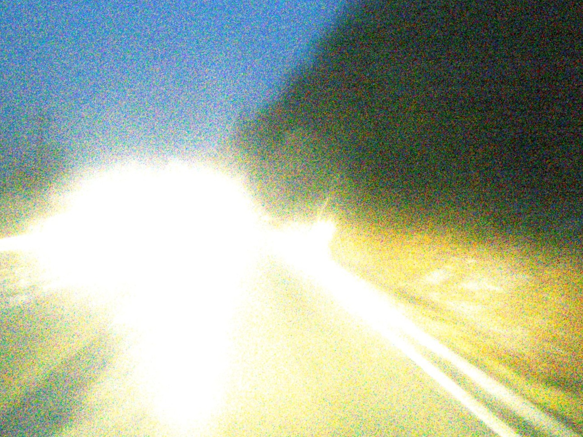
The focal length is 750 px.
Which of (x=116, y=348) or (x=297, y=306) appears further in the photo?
(x=297, y=306)

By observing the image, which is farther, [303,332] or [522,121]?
[522,121]

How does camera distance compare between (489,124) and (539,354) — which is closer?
(539,354)

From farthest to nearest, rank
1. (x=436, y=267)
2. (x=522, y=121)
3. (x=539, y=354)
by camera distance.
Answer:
1. (x=522, y=121)
2. (x=436, y=267)
3. (x=539, y=354)

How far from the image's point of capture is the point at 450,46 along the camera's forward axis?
826 inches

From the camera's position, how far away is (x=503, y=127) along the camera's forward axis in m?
19.6

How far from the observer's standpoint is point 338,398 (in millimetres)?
6132

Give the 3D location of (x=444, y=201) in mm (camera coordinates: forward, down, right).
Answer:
(21404, -464, 4347)

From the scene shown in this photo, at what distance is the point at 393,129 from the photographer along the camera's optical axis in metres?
32.5

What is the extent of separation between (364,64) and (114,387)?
100ft

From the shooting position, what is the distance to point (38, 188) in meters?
42.4

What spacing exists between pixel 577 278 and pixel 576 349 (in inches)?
79.2

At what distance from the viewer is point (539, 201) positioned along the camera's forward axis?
15599 mm

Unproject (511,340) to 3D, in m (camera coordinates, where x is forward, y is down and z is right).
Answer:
(8.59, 1.32, 2.50)

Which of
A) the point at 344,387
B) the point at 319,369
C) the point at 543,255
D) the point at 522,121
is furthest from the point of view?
the point at 522,121

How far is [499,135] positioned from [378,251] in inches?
222

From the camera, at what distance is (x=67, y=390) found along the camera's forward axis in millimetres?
5998

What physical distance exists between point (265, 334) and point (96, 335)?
203 cm

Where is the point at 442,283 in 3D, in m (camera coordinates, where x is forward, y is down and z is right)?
(13.95, 1.14, 2.80)

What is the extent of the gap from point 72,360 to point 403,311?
5.01 metres

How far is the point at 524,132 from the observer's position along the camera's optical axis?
64.2 feet

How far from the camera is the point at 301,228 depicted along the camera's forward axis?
26.4 metres

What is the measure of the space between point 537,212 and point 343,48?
83.3 ft
